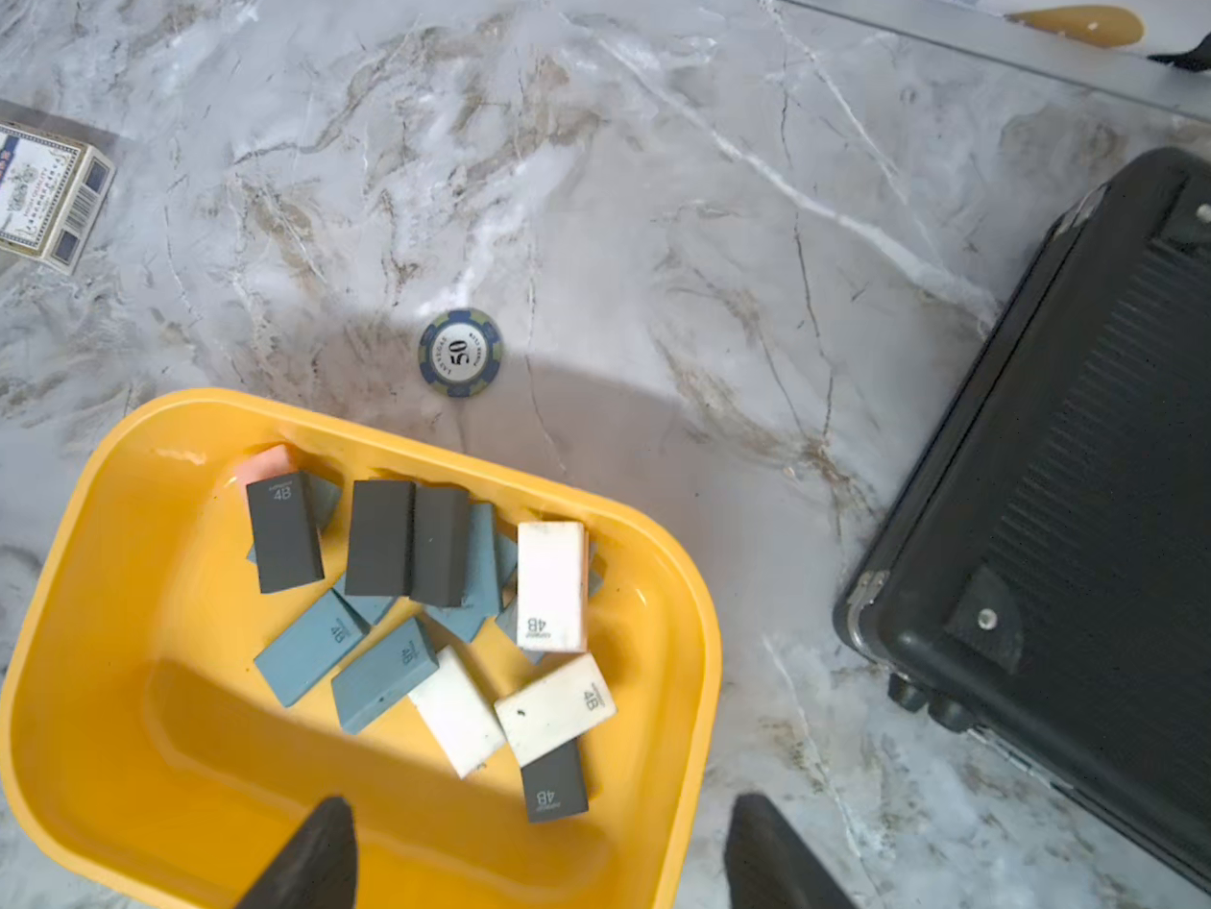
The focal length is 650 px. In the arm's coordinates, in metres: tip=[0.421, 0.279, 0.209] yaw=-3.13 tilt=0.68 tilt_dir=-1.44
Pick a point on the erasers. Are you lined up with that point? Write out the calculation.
Erasers: pixel (381, 538)
Where the gripper would land if it went straight down: (589, 696)
Offset right in the picture ≈ -0.082 m
Offset up in the picture ≈ 0.057 m
Picture right, in the arm's axes = (cos(yaw), sin(yaw)) = (cos(-3.13), sin(-3.13)) = (-1.000, -0.012)
Picture up, in the arm's axes = (-sin(yaw), cos(yaw)) = (0.012, -1.000)
Move = offset right × picture right + offset up × picture up = -0.082 × (-1.000, -0.012) + 0.057 × (0.012, -1.000) = (0.083, -0.056) m
Target = tip + move = (0.421, 0.279) + (0.083, -0.056) = (0.504, 0.223) m
Length of the move = √(0.083² + (-0.056)²) = 0.100 m
Lined up (within 0.02 m)? 0.100 ≥ 0.02, so no
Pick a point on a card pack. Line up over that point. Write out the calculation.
Card pack: pixel (8, 189)
Where the gripper would land if it went straight down: (589, 696)
Offset right in the picture ≈ -0.284 m
Offset up in the picture ≈ 0.219 m
Picture right, in the arm's axes = (cos(yaw), sin(yaw)) = (cos(-3.13), sin(-3.13)) = (-1.000, -0.012)
Picture up, in the arm's axes = (-sin(yaw), cos(yaw)) = (0.012, -1.000)
Move = offset right × picture right + offset up × picture up = -0.284 × (-1.000, -0.012) + 0.219 × (0.012, -1.000) = (0.287, -0.216) m
Target = tip + move = (0.421, 0.279) + (0.287, -0.216) = (0.708, 0.063) m
Length of the move = √(0.287² + (-0.216)²) = 0.359 m
Lined up before moving (within 0.02 m)? 0.359 ≥ 0.02, so no
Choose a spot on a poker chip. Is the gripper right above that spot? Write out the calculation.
Poker chip: pixel (458, 351)
Where the gripper would land if it went straight down: (589, 696)
Offset right in the picture ≈ -0.060 m
Offset up in the picture ≈ 0.142 m
Picture right, in the arm's axes = (cos(yaw), sin(yaw)) = (cos(-3.13), sin(-3.13)) = (-1.000, -0.012)
Picture up, in the arm's axes = (-sin(yaw), cos(yaw)) = (0.012, -1.000)
Move = offset right × picture right + offset up × picture up = -0.060 × (-1.000, -0.012) + 0.142 × (0.012, -1.000) = (0.062, -0.141) m
Target = tip + move = (0.421, 0.279) + (0.062, -0.141) = (0.483, 0.138) m
Length of the move = √(0.062² + (-0.141)²) = 0.154 m
Lined up (within 0.02 m)? 0.154 ≥ 0.02, so no
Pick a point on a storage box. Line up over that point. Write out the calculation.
Storage box: pixel (113, 768)
Where the gripper would land if it went straight down: (589, 696)
Offset right in the picture ≈ -0.190 m
Offset up in the picture ≈ -0.028 m
Picture right, in the arm's axes = (cos(yaw), sin(yaw)) = (cos(-3.13), sin(-3.13)) = (-1.000, -0.012)
Picture up, in the arm's axes = (-sin(yaw), cos(yaw)) = (0.012, -1.000)
Move = offset right × picture right + offset up × picture up = -0.190 × (-1.000, -0.012) + (-0.028) × (0.012, -1.000) = (0.190, 0.030) m
Target = tip + move = (0.421, 0.279) + (0.190, 0.030) = (0.611, 0.309) m
Length of the move = √(0.190² + 0.030²) = 0.192 m
Lined up before moving (within 0.02 m)? 0.192 ≥ 0.02, so no
